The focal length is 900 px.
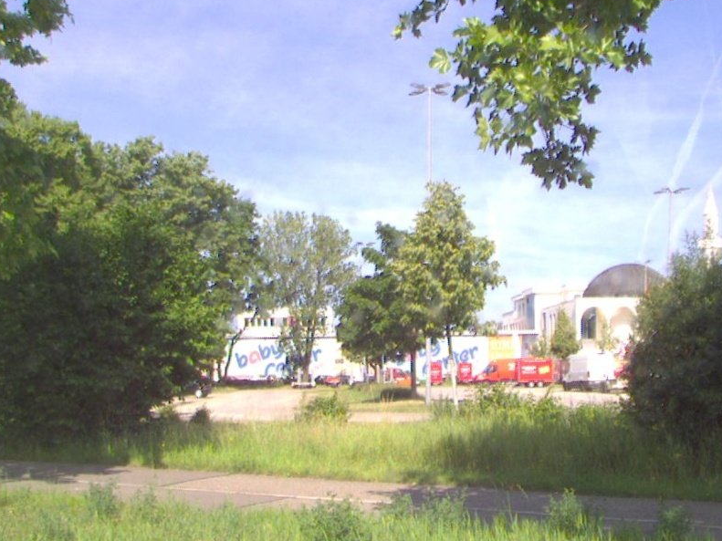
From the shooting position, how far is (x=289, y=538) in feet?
24.7

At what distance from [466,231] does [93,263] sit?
9780 mm

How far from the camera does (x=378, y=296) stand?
3944cm

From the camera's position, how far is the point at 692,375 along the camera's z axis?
1290 centimetres

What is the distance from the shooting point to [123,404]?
1923cm

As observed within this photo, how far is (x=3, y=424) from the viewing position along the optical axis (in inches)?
802

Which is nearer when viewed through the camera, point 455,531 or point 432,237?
point 455,531

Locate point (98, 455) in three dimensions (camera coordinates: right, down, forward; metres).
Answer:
(-5.10, 3.45, 17.07)

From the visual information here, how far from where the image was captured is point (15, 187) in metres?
15.0

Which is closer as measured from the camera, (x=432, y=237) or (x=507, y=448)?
(x=507, y=448)

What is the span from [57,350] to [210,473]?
16.3 feet

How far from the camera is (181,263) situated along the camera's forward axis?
65.4 ft

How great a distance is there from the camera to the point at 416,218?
24.3m

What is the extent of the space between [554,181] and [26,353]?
14453 mm

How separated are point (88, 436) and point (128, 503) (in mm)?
8473

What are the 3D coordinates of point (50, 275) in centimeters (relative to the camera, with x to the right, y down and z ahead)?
(-640, 13, 1858)

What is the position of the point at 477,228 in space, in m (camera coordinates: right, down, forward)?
(3.05, -1.03, 23.82)

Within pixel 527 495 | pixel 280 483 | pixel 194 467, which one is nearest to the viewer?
pixel 527 495

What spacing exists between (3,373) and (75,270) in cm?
458

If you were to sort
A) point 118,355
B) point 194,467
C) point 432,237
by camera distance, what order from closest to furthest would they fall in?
point 194,467, point 118,355, point 432,237

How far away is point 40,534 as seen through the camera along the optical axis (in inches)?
308

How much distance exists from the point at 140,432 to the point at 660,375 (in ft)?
34.3

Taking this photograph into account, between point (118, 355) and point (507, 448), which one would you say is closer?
point (507, 448)
